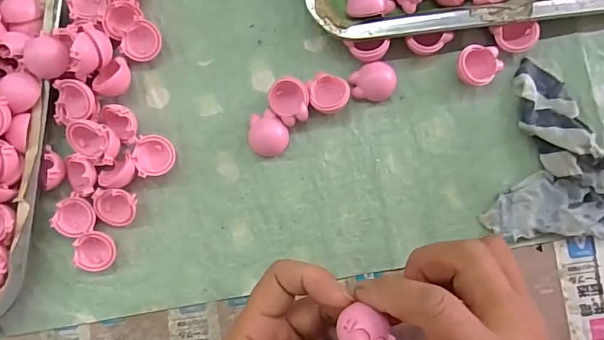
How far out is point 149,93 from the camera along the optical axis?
346 millimetres

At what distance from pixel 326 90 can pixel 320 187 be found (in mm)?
71

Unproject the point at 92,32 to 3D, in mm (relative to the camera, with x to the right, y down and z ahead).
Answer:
(-148, -97, 321)

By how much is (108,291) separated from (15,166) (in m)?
0.112

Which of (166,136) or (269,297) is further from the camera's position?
(166,136)

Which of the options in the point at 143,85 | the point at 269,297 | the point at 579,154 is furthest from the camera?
the point at 143,85

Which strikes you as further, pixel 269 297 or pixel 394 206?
pixel 394 206

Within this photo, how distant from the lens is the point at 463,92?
339 millimetres

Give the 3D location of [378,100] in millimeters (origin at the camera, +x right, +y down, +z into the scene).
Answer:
(57, -51, 337)

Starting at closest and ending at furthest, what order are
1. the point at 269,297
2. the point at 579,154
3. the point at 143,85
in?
the point at 269,297
the point at 579,154
the point at 143,85

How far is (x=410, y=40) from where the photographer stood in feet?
1.070

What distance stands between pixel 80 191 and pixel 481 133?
0.298 meters

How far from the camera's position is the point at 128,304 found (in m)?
0.338

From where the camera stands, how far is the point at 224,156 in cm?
34.1

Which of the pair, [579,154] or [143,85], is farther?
[143,85]

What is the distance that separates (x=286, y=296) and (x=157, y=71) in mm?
197

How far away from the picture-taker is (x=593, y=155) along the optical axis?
30.7 cm

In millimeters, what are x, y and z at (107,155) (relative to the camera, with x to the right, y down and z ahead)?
(-139, -11, 325)

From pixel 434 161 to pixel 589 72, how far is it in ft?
0.424

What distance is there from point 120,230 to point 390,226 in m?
0.201

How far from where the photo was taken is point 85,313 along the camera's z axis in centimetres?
33.6

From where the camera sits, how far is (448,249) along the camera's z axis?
0.240 metres

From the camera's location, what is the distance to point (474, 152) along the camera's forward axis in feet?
1.114
